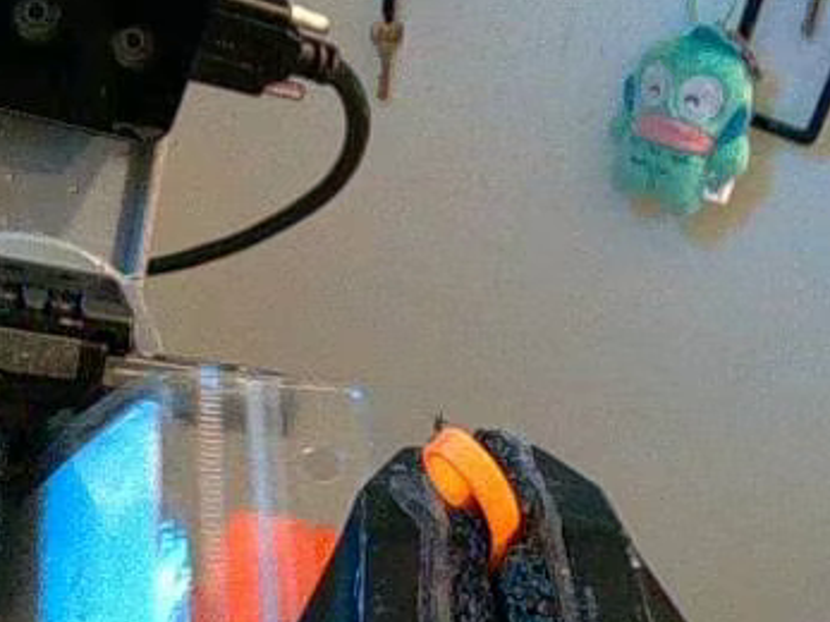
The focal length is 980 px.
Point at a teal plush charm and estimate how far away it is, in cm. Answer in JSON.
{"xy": [685, 125], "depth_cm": 52.9}
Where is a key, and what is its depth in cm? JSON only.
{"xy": [386, 32], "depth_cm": 61.7}
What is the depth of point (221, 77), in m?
0.19
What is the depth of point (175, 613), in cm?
13.3
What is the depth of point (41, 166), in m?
0.18
